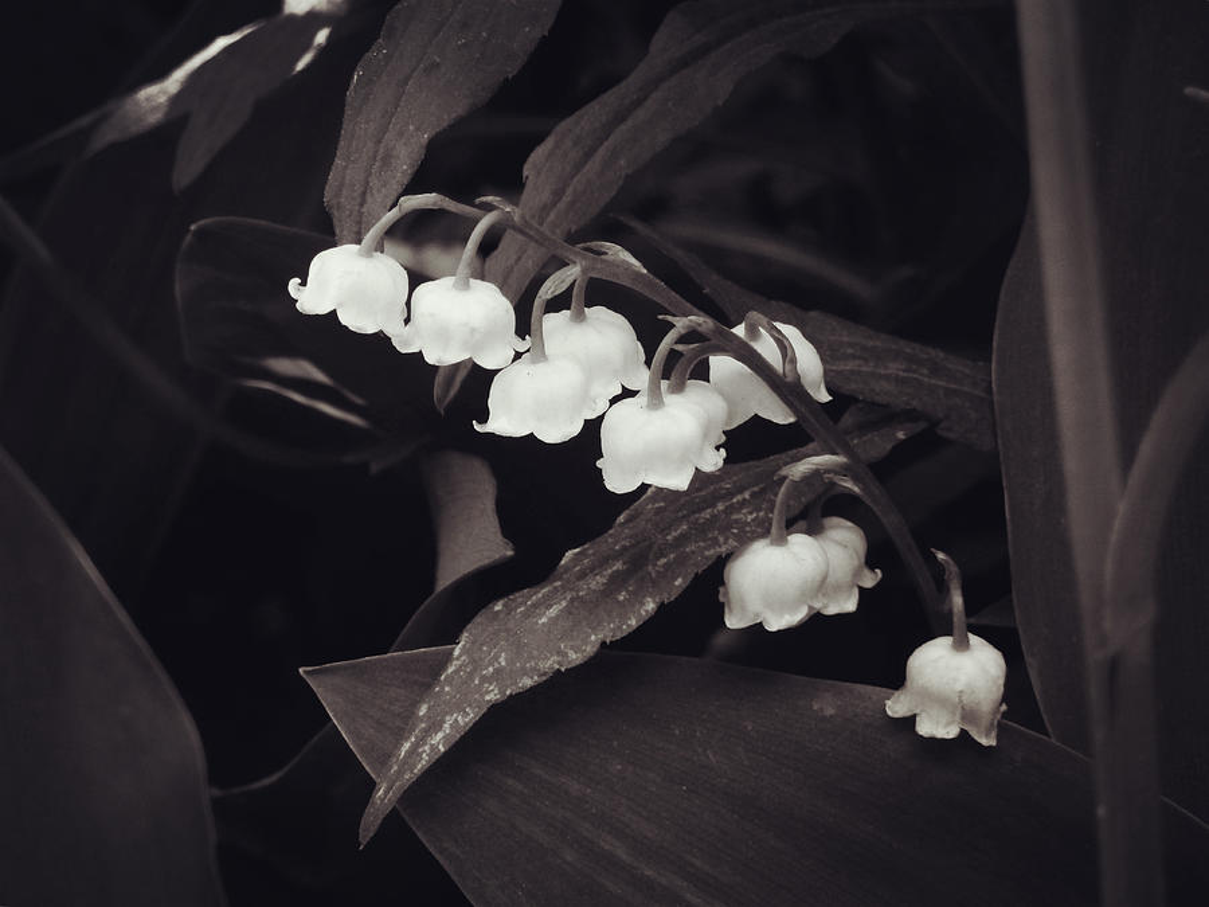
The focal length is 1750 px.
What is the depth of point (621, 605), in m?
0.106
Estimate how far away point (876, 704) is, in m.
0.107
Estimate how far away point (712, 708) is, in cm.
10.9
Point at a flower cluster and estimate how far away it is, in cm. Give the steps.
Pixel: (660, 433)
Opposite edges: (370, 234), (1004, 669)
Size in the image = sqrt((1004 - 370)^2 + (669 - 234)^2) = 769 px
True size: about 4.6 cm
Distance = focal length * true size / size in the image = 1750 * 4.6 / 769 = 10.5 cm
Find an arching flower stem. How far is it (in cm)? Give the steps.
Pixel: (730, 347)
Opposite edges: (427, 194), (943, 609)
Size in the image = sqrt((943 - 427)^2 + (609 - 194)^2) = 662 px
True size: about 4.0 cm
Distance = focal length * true size / size in the image = 1750 * 4.0 / 662 = 10.6 cm
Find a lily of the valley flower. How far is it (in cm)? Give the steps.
Pixel: (953, 679)
Opposite edges: (947, 555), (951, 737)
Size in the image = sqrt((951 - 947)^2 + (737 - 555)^2) = 182 px
True size: about 1.1 cm
Distance = focal length * true size / size in the image = 1750 * 1.1 / 182 = 10.6 cm
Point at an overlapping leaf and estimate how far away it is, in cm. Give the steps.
Pixel: (597, 597)
Opposite edges: (363, 827), (903, 419)
Size in the image = sqrt((903 - 363)^2 + (827 - 419)^2) = 677 px
True size: about 4.1 cm
Distance = focal length * true size / size in the image = 1750 * 4.1 / 677 = 10.6 cm
